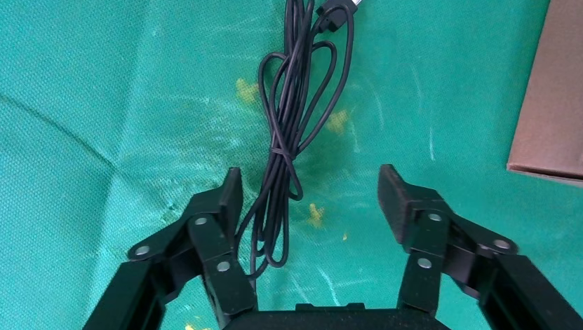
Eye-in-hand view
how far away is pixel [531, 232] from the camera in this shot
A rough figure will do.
Around 24 cm.
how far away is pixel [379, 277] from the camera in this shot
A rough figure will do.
Around 20 cm.
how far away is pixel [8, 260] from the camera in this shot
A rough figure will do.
Around 14 cm.
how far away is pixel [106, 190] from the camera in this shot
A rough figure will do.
Around 15 cm.
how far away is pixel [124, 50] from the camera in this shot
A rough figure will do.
Around 14 cm.
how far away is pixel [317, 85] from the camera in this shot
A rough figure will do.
Around 17 cm.
